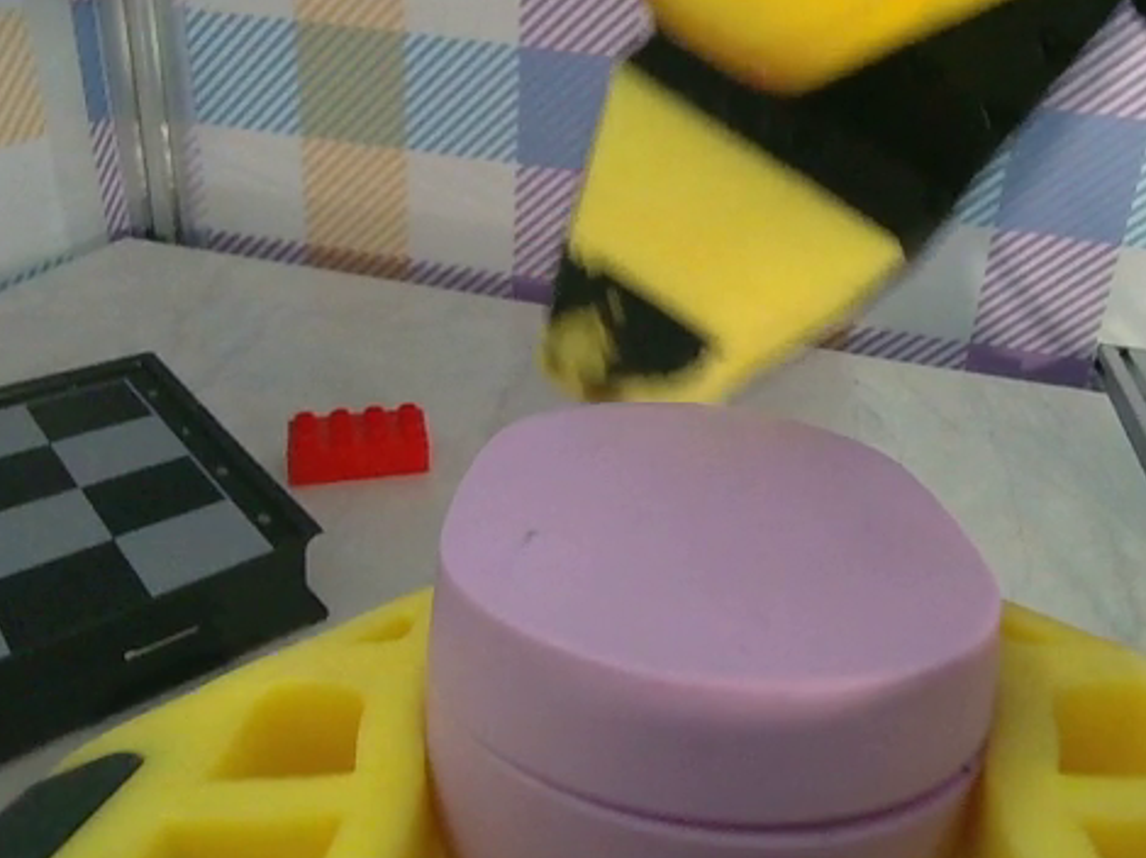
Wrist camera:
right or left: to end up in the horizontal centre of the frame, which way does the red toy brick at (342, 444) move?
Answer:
Right
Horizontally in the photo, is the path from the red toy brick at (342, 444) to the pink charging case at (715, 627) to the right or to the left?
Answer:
Right
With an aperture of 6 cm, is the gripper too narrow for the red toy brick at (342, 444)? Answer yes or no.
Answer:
No
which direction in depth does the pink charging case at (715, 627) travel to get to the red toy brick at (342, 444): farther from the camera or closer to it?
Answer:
Farther
